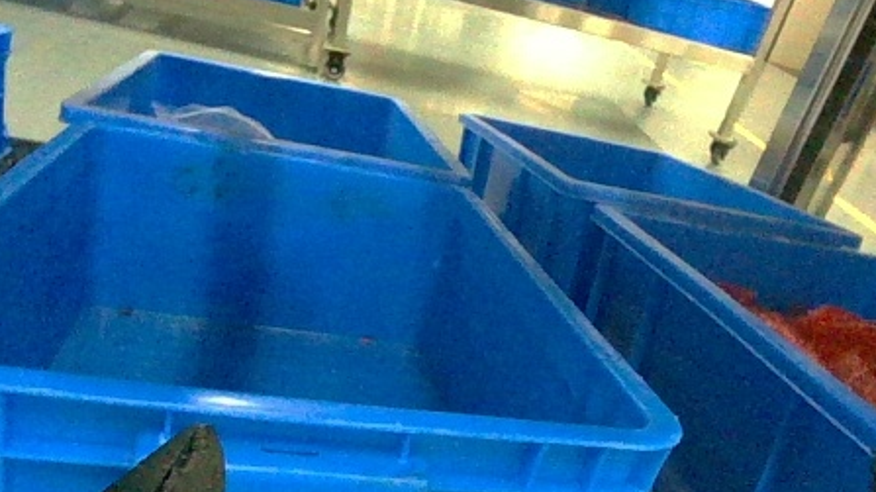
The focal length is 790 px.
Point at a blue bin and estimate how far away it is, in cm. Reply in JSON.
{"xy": [314, 118], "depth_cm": 104.2}
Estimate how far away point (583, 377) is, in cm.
39.5
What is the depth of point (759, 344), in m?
0.476
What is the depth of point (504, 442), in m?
0.292
